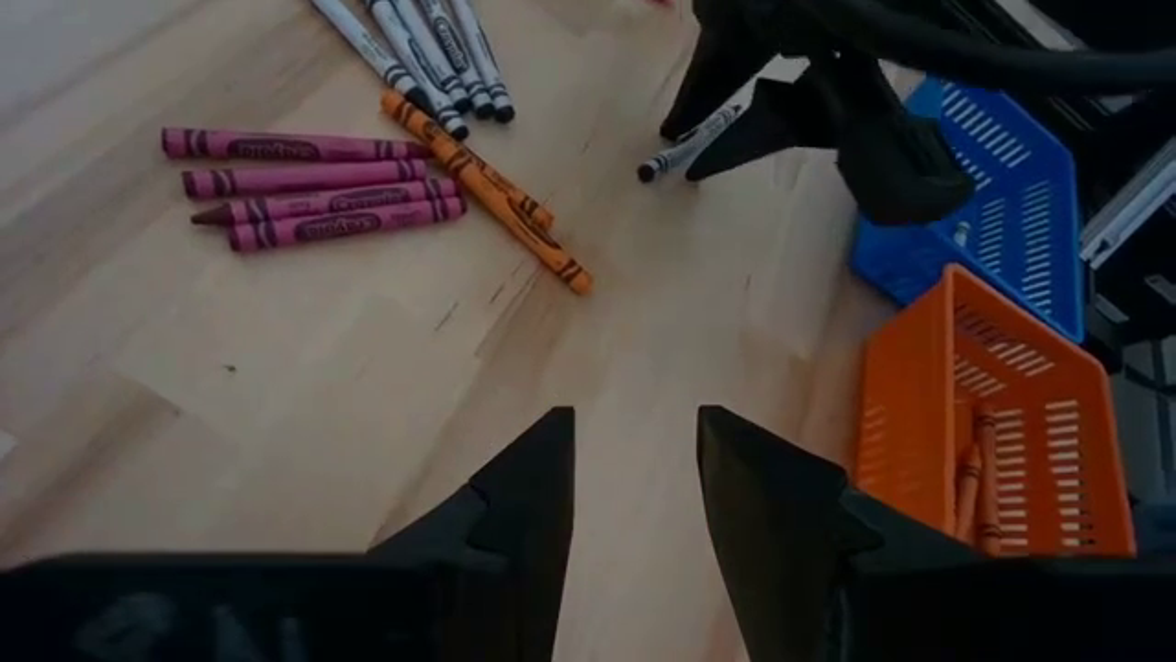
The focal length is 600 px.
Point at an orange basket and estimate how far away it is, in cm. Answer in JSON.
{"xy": [1055, 477], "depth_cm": 28.7}
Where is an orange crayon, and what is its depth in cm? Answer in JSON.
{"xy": [511, 205], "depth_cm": 23.7}
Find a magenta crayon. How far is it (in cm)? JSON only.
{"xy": [333, 175], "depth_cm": 21.3}
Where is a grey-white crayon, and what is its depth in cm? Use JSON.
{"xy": [675, 157], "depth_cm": 29.5}
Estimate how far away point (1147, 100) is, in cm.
45.4
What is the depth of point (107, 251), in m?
0.180
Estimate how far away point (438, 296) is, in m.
0.221
